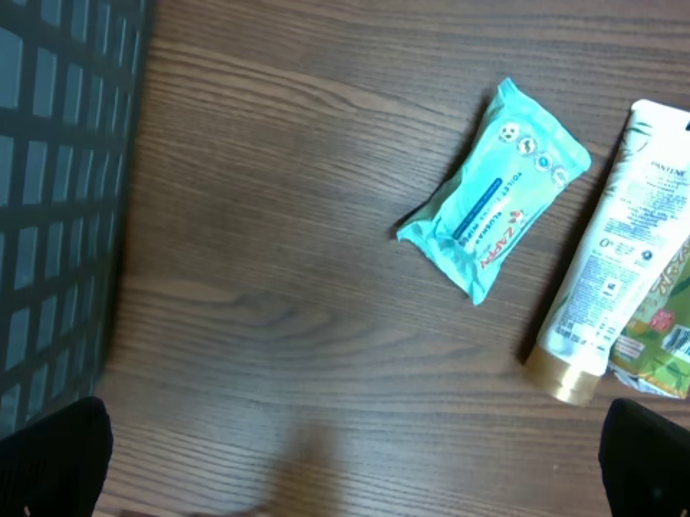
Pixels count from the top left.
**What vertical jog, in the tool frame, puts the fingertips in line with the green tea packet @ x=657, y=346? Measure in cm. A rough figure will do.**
down by 11 centimetres

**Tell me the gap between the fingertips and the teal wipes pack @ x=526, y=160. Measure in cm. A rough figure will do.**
26 centimetres

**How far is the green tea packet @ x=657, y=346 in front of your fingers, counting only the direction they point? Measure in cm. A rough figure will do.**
18 centimetres

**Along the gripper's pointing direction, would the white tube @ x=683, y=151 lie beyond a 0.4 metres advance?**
no

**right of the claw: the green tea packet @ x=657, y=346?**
yes

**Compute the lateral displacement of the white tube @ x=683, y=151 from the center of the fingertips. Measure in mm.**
right by 223 millimetres

